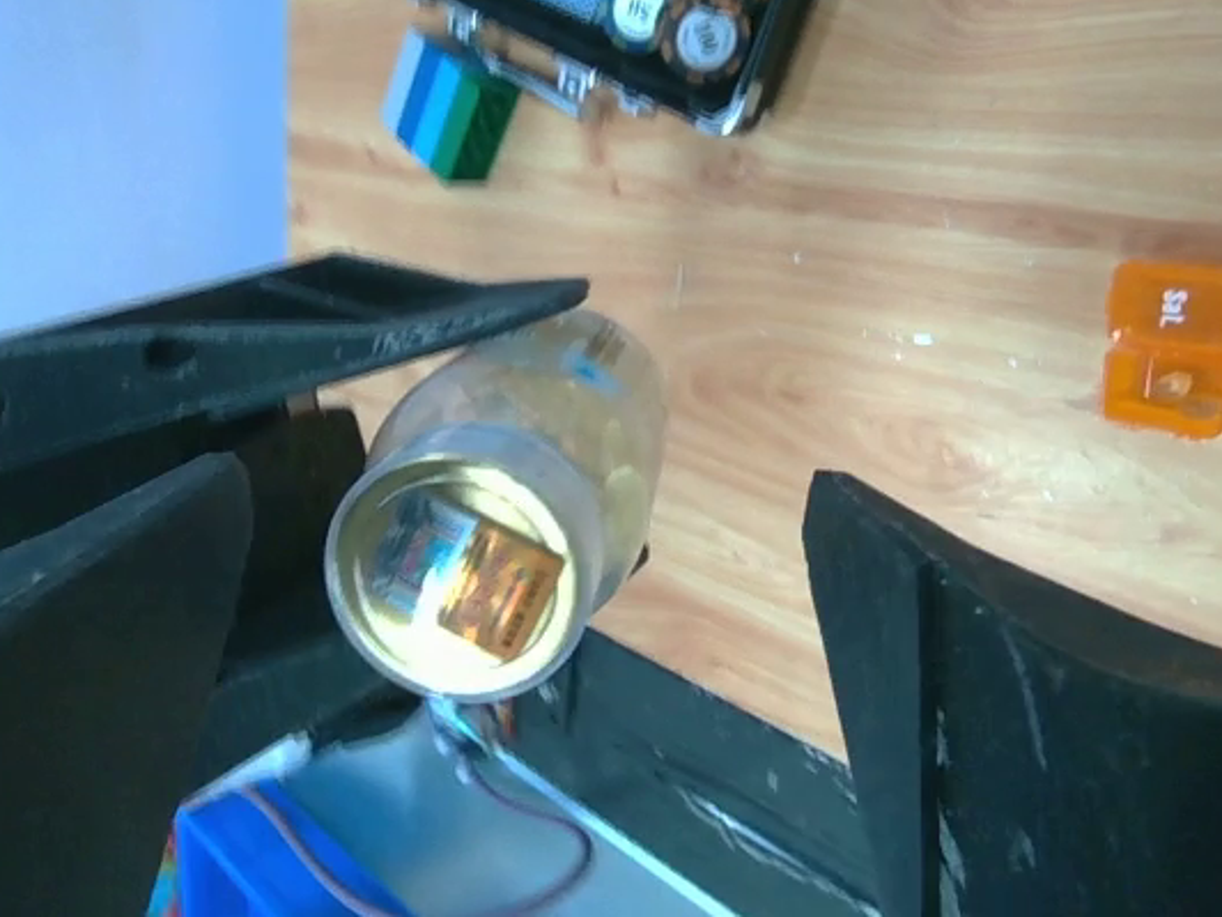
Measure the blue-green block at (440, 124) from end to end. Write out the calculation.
Physical size ~ 6.8 cm
Endpoints: (426, 163), (467, 53)
Size in pixels = sqrt((467 - 426)**2 + (163 - 53)**2) = 117 px
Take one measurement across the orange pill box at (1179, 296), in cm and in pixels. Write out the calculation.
Physical size ~ 2.9 cm
Endpoints: (1176, 349), (1181, 262)
Size in pixels = sqrt((1181 - 1176)**2 + (349 - 262)**2) = 87 px
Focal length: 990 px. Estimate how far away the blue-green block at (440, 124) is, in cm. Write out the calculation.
Depth = focal length * physical size / size in pixels = 990 * 6.8 / 117 = 57.5 cm
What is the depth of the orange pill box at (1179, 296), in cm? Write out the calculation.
Depth = focal length * physical size / size in pixels = 990 * 2.9 / 87 = 33.0 cm
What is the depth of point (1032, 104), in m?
0.376
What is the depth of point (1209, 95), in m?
0.335
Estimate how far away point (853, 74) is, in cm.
42.5
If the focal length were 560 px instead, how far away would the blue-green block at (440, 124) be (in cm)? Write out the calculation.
Depth = focal length * physical size / size in pixels = 560 * 6.8 / 117 = 32.5 cm
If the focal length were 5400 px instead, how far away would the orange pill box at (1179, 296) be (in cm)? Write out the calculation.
Depth = focal length * physical size / size in pixels = 5400 * 2.9 / 87 = 180.0 cm
